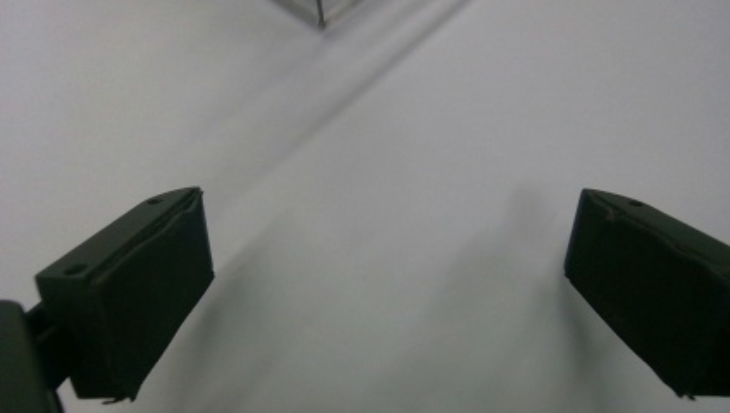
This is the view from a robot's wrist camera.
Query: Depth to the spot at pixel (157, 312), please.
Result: 7.1 cm
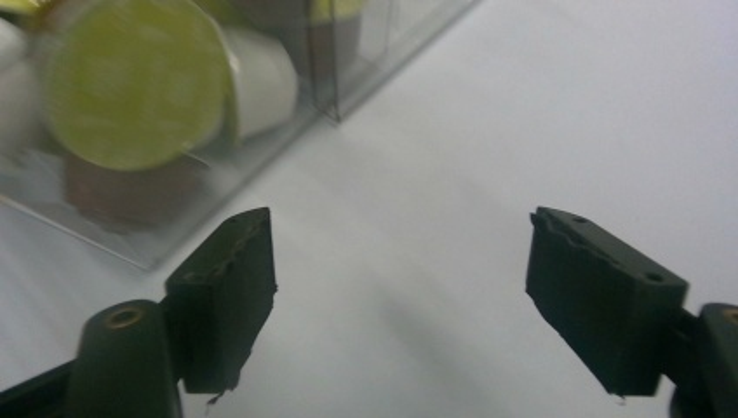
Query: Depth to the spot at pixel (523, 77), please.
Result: 21.7 cm
